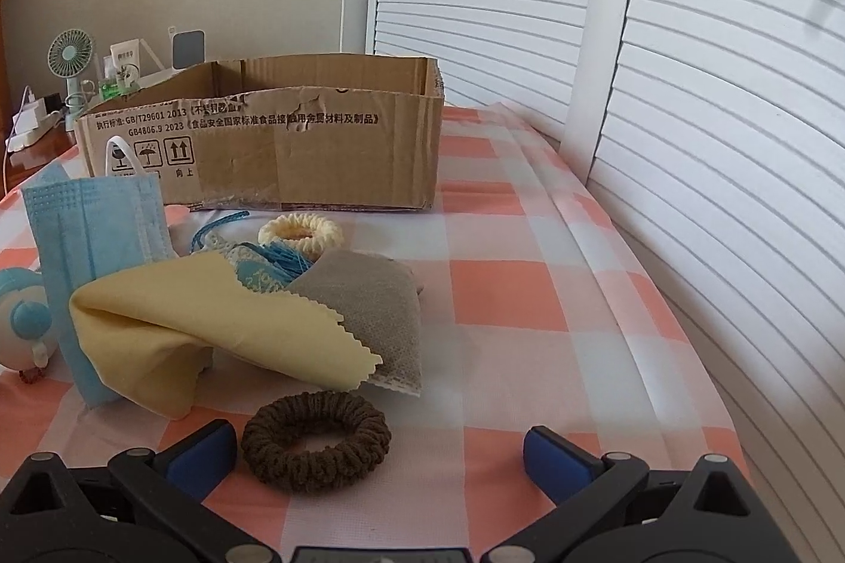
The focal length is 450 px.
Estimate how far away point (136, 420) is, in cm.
15.4
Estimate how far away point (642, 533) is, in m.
0.057
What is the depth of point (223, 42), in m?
0.853
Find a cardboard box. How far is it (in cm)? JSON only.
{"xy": [341, 129], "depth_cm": 24.1}
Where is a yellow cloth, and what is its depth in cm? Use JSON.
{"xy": [149, 326], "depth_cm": 13.5}
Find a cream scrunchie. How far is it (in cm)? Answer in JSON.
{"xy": [312, 234], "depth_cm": 25.1}
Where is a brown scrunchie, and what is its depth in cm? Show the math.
Position in the image: (282, 422)
Edge pixels: (244, 456), (386, 426)
Size in pixels = √((386 − 244)² + (456 − 426)²) = 145 px
Physical size ≈ 4.7 cm
Distance from the camera = focal length × physical size / size in pixels = 450 × 4.7 / 145 = 14.6 cm
